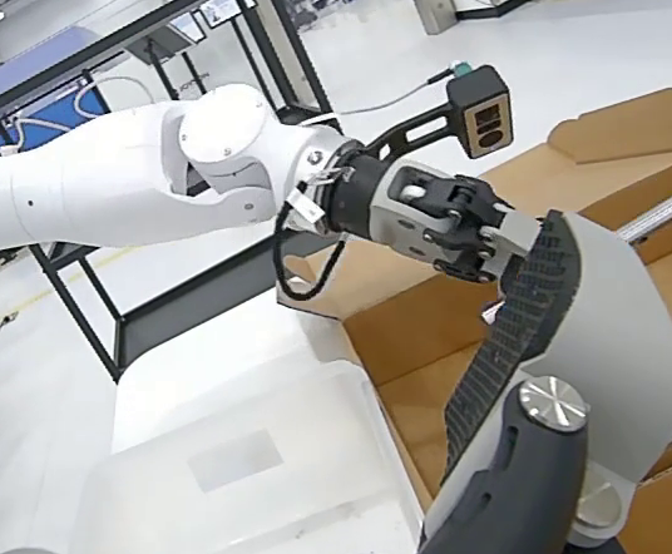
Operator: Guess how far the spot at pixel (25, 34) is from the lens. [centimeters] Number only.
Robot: 525.2
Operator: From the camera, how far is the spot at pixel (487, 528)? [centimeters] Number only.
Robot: 7.6
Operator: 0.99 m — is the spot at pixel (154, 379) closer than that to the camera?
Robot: Yep.
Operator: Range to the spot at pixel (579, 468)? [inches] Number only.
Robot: 3.3
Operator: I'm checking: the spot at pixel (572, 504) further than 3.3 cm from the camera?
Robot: Yep.
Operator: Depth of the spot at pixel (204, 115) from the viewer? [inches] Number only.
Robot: 17.8
